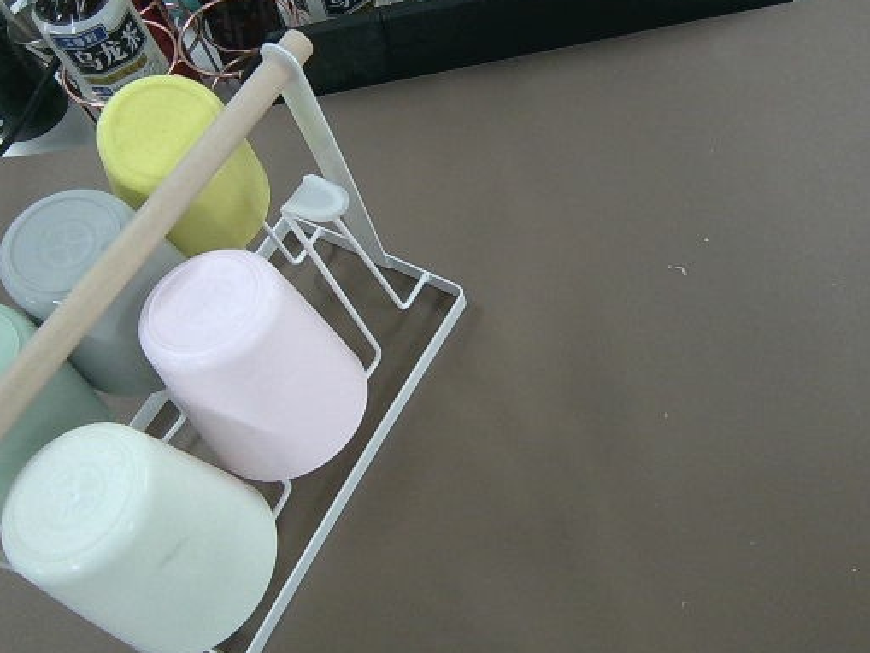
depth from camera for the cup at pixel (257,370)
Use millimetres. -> ~295 millimetres
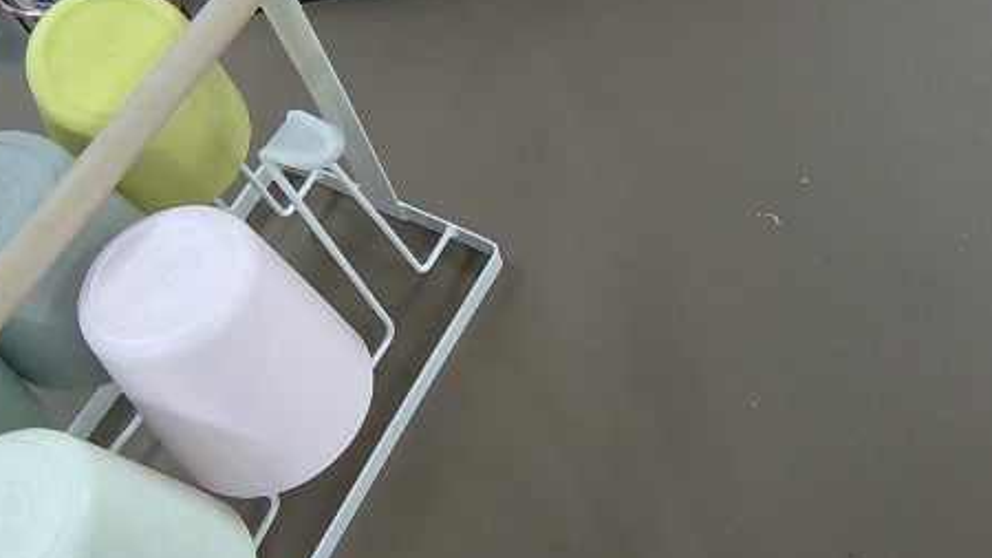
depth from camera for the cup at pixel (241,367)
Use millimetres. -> ~306 millimetres
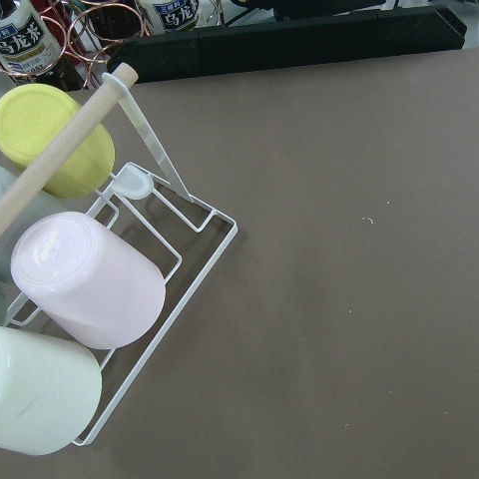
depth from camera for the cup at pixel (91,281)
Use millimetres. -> ~270 millimetres
